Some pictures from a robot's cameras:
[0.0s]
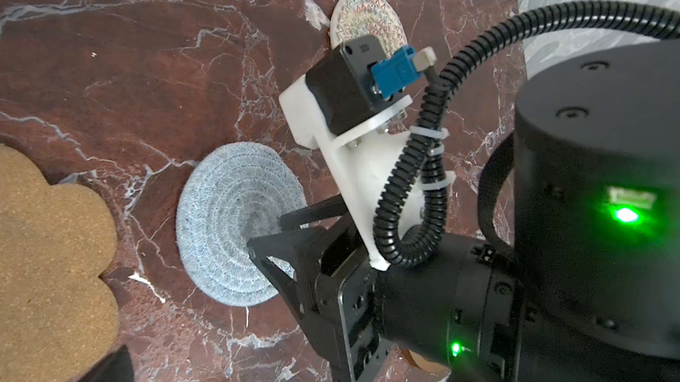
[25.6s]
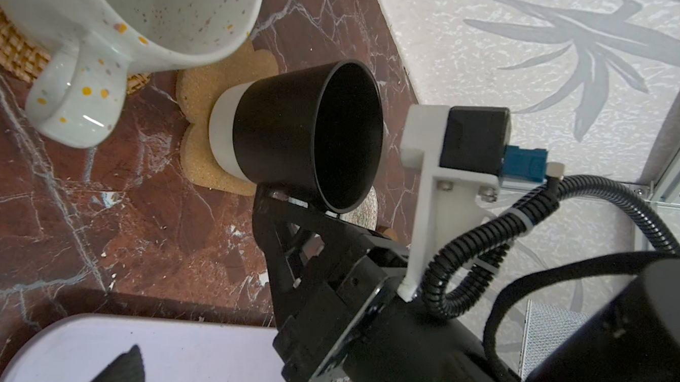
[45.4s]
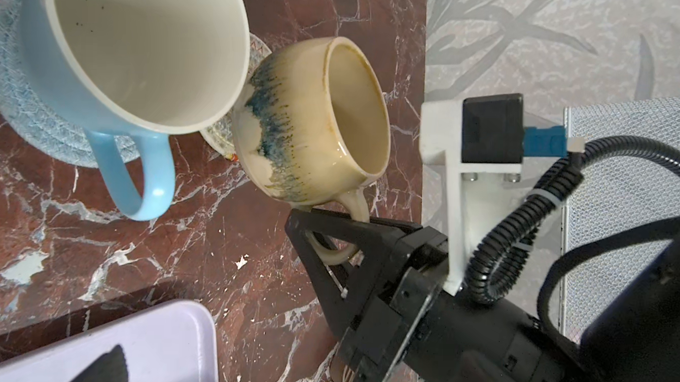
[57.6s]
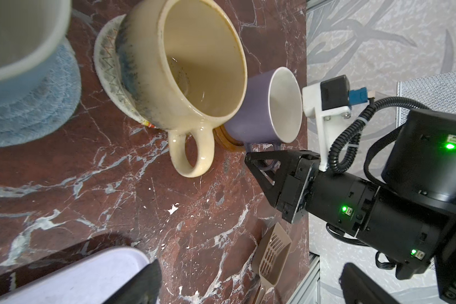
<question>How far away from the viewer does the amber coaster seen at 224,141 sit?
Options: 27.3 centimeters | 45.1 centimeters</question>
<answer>27.3 centimeters</answer>
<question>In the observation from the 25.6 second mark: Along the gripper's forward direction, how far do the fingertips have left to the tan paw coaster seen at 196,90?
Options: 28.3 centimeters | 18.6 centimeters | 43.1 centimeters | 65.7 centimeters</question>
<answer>18.6 centimeters</answer>
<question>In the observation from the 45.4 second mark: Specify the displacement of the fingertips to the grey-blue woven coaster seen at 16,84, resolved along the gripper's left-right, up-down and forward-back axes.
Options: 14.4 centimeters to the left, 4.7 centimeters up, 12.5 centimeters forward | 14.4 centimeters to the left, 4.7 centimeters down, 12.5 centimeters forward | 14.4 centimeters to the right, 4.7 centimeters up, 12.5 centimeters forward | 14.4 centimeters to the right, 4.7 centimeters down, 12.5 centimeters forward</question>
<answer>14.4 centimeters to the left, 4.7 centimeters up, 12.5 centimeters forward</answer>
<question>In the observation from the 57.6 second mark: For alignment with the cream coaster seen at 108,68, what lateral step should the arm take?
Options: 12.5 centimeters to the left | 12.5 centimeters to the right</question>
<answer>12.5 centimeters to the left</answer>
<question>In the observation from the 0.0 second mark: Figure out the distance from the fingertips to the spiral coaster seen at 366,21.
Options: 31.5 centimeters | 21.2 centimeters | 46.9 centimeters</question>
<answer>31.5 centimeters</answer>
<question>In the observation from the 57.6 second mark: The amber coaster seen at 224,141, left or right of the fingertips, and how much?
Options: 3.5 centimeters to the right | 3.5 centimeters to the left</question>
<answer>3.5 centimeters to the left</answer>
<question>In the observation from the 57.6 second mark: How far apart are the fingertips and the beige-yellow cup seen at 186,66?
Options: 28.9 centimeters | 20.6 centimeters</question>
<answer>20.6 centimeters</answer>
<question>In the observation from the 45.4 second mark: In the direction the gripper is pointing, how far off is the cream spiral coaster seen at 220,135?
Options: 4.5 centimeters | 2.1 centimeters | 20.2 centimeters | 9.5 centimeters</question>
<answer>20.2 centimeters</answer>
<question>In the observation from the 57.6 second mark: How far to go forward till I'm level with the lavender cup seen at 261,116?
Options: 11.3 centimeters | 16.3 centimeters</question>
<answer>16.3 centimeters</answer>
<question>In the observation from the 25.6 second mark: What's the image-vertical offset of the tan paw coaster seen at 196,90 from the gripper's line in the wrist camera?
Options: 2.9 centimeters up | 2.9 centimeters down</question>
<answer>2.9 centimeters up</answer>
